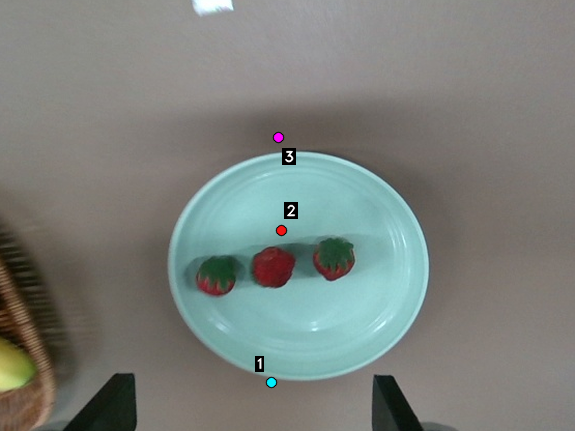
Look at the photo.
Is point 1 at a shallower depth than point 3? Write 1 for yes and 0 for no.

0

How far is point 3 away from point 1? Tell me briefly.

About 23.0 cm, straight-line.

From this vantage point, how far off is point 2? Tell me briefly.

31.2 cm.

